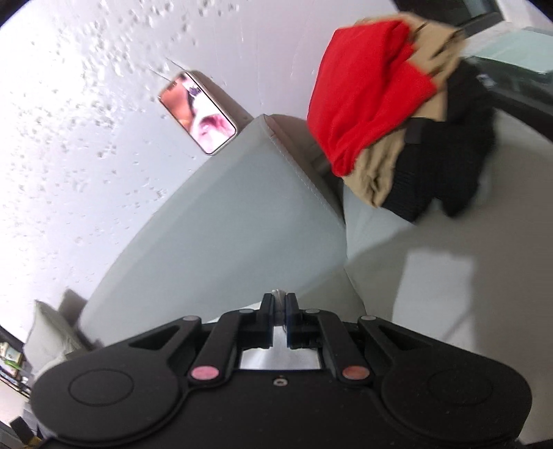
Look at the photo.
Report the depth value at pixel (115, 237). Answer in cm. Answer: Close to 51.8 centimetres.
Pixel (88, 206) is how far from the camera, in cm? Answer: Its depth is about 46.7 centimetres.
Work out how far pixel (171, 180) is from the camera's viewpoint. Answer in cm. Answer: 45.2 centimetres from the camera.
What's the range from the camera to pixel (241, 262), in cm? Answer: About 48.6 centimetres from the camera.
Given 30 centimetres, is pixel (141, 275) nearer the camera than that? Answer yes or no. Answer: No.
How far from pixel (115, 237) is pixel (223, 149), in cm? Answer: roughly 34.1 centimetres
